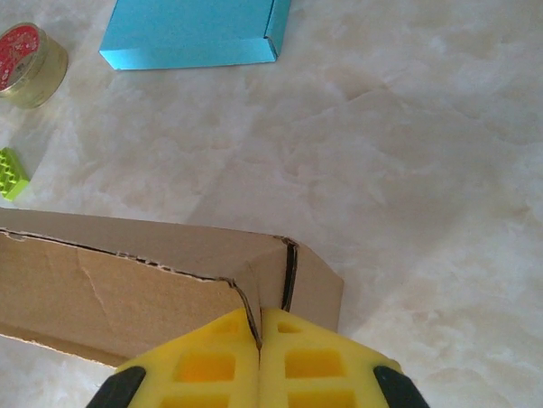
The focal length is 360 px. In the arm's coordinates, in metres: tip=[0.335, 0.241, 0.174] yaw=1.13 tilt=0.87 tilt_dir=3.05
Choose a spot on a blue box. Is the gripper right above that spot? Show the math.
Blue box: at (173, 20)
Where the gripper would land: (347, 325)
Offset right in the picture ≈ -0.137 m
Offset up in the picture ≈ 0.281 m
Picture right, in the arm's axes = (cos(yaw), sin(yaw)) = (cos(1.13), sin(1.13)) = (0.427, 0.904)
Picture up, in the arm's axes = (-sin(yaw), cos(yaw)) = (-0.904, 0.427)
Move = offset right · picture right + offset up · picture up = -0.137 · (0.427, 0.904) + 0.281 · (-0.904, 0.427) = (-0.313, -0.004) m
New position = tip + move = (0.335, 0.241) + (-0.313, -0.004) = (0.022, 0.237) m
Distance to move = √((-0.313)² + (-0.004)²) = 0.313 m
Lined up (within 0.02 m)? 0.313 ≥ 0.02, so no
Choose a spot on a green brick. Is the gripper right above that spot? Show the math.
Green brick: at (6, 171)
Where the gripper would land: (347, 325)
Offset right in the picture ≈ -0.363 m
Offset up in the picture ≈ 0.164 m
Picture right, in the arm's axes = (cos(yaw), sin(yaw)) = (cos(1.13), sin(1.13)) = (0.427, 0.904)
Picture up, in the arm's axes = (-sin(yaw), cos(yaw)) = (-0.904, 0.427)
Move = offset right · picture right + offset up · picture up = -0.363 · (0.427, 0.904) + 0.164 · (-0.904, 0.427) = (-0.303, -0.258) m
New position = tip + move = (0.335, 0.241) + (-0.303, -0.258) = (0.032, -0.017) m
Distance to move = √((-0.303)² + (-0.258)²) = 0.398 m
Lined up (within 0.02 m)? 0.398 ≥ 0.02, so no
